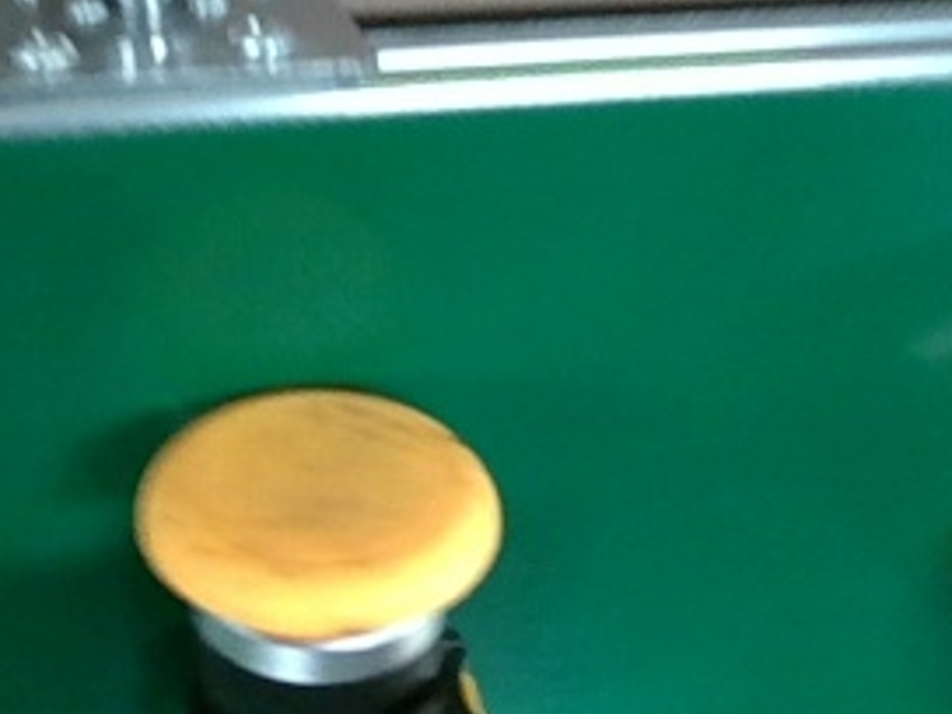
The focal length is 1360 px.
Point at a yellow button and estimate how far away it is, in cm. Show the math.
Position in the image: (313, 516)
Endpoints: (138, 514), (498, 514)
Size in the image = 498 - 138 = 360 px
Real size ≈ 4.2 cm
Depth = focal length · real size / size in the image = 1360 · 4.2 / 360 = 15.9 cm
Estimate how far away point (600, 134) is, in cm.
15.5
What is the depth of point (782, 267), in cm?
16.7
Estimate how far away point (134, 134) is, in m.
0.14
